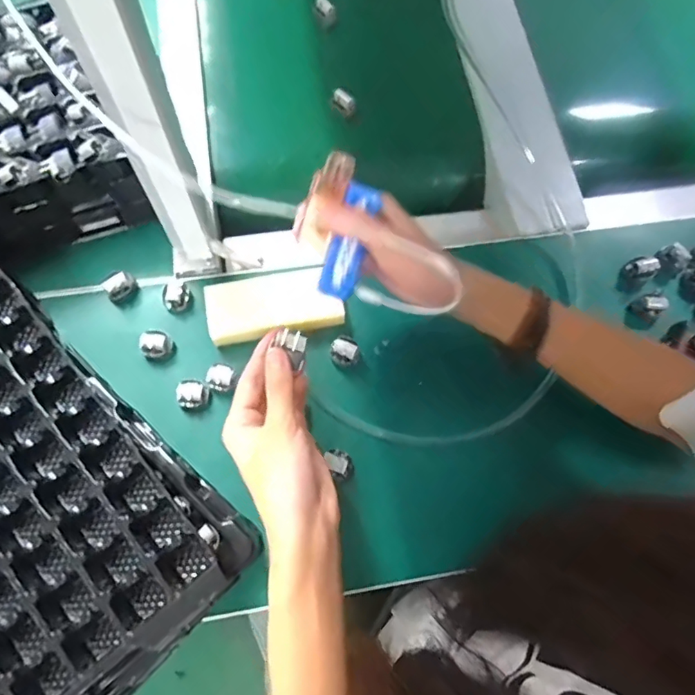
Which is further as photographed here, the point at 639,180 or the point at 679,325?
the point at 639,180

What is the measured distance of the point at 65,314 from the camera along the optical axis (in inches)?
18.60

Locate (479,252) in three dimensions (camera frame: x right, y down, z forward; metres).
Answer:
(0.135, -0.097, 0.529)

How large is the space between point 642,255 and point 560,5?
44.5 cm

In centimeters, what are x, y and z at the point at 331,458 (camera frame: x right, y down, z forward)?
(-1.3, 9.3, 43.1)

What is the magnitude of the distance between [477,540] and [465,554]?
0.015 metres

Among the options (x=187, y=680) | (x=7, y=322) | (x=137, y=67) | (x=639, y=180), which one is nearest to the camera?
(x=137, y=67)

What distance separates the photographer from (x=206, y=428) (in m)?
0.449

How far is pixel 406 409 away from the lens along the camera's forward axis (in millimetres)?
464

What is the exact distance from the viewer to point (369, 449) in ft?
1.488

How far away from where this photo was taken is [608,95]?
748 mm

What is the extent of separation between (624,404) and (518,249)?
7.57 inches

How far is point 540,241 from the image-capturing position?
519mm

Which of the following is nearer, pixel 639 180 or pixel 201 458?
pixel 201 458

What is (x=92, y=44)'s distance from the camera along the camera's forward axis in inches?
10.69

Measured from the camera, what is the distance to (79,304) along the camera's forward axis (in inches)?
18.78

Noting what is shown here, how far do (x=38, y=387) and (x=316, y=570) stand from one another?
25.9 cm

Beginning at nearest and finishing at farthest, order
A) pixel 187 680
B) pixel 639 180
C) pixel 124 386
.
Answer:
pixel 124 386, pixel 639 180, pixel 187 680

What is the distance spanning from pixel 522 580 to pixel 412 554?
89 millimetres

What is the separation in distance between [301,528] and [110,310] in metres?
0.295

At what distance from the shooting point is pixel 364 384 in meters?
0.472

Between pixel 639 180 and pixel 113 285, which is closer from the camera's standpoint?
pixel 113 285

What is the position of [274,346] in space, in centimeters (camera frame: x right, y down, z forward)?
(-5.0, 0.0, 34.9)
